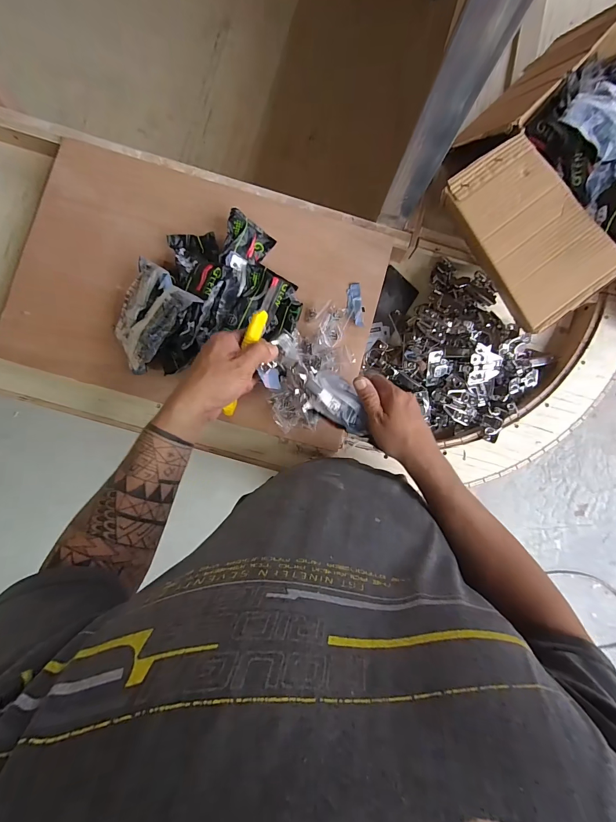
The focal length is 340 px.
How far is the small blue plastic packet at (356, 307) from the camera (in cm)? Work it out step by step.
Endpoints: (355, 282), (355, 326)
Actual size ≈ 7.2 cm
Apparent size = 326 - 282 = 44 px
Depth = focal length · actual size / apparent size = 340 · 7.2 / 44 = 55.6 cm
